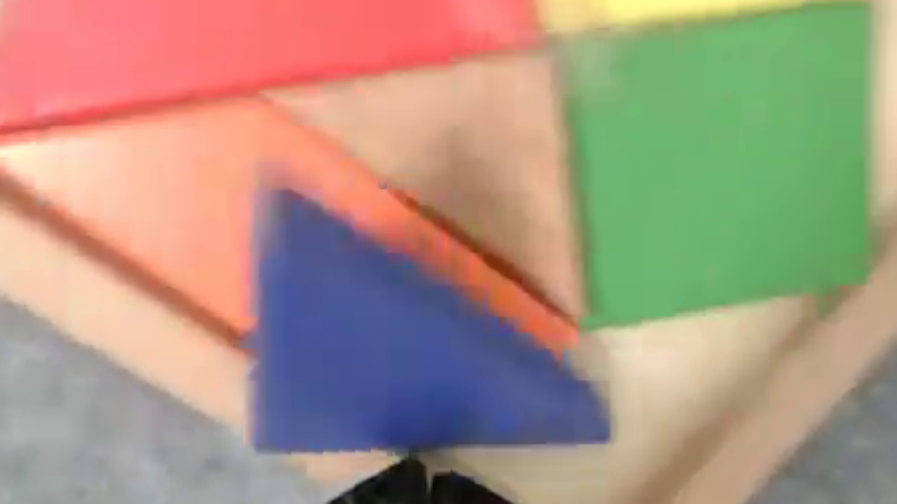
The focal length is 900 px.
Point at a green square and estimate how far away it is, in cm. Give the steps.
Location: (718, 130)
Opposite edges: (576, 177), (868, 149)
Size in the image = √((868 − 576)² + (177 − 149)²) = 293 px
Physical size ≈ 3.7 cm
Depth = focal length × physical size ÷ size in the image = 900 × 3.7 ÷ 293 = 11.4 cm
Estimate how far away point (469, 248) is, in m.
0.116
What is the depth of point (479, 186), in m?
0.113
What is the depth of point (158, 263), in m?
0.111
